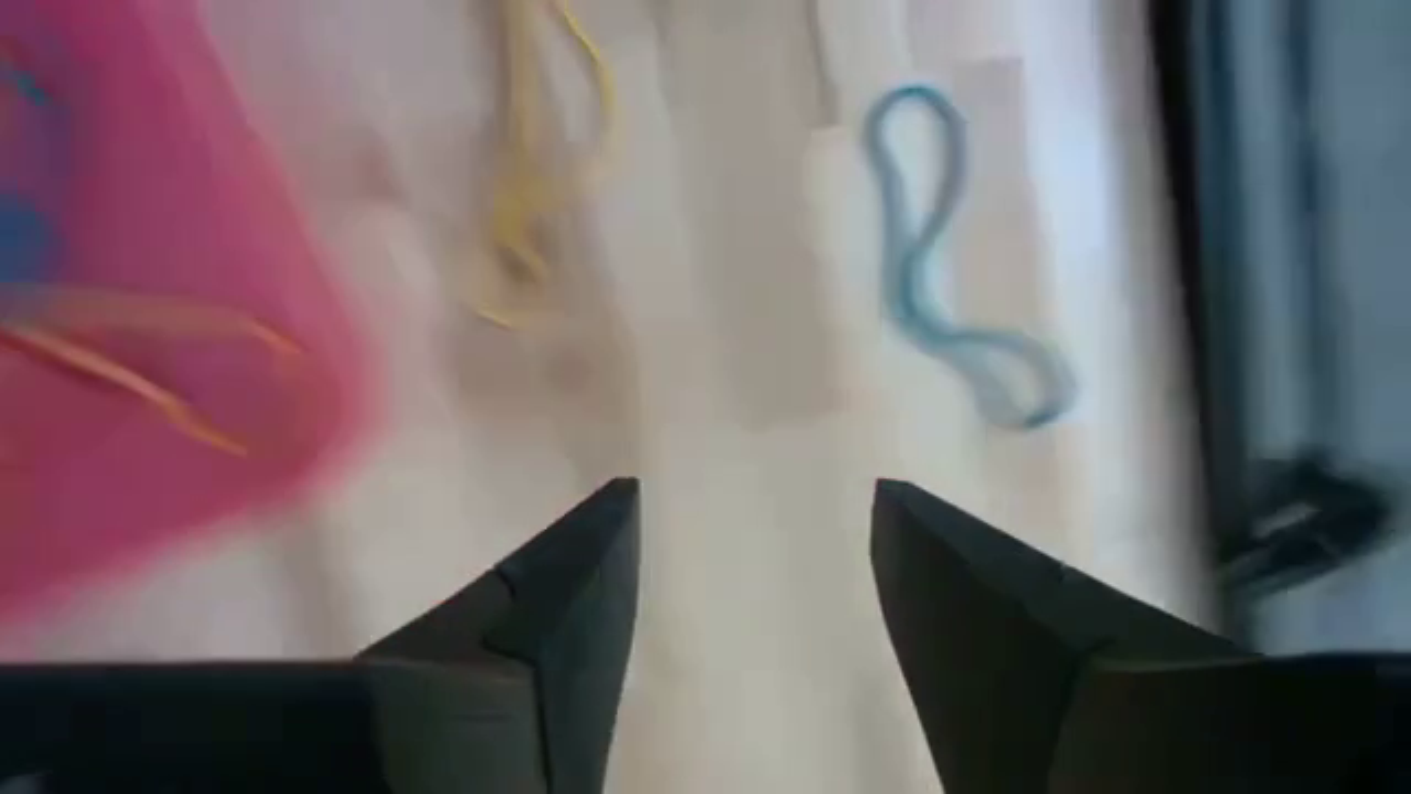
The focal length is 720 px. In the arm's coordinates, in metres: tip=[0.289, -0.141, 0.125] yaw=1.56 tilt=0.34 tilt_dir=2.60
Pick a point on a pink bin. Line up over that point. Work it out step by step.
Pink bin: at (173, 210)
Spot straight below the gripper: (662, 420)
Gap right in the picture ≈ -0.145 m
Gap up in the picture ≈ 0.065 m
Picture right, in the arm's axes = (cos(yaw), sin(yaw)) = (cos(1.56), sin(1.56)) = (0.011, 1.000)
Picture up, in the arm's axes = (-sin(yaw), cos(yaw)) = (-1.000, 0.011)
Move = gap right × picture right + gap up × picture up = -0.145 × (0.011, 1.000) + 0.065 × (-1.000, 0.011) = (-0.067, -0.144) m
New position = tip + move = (0.289, -0.141) + (-0.067, -0.144) = (0.222, -0.285) m
Length of the move = √((-0.067)² + (-0.144)²) = 0.159 m
Lined up before moving (within 0.02 m)? 0.159 ≥ 0.02, so no
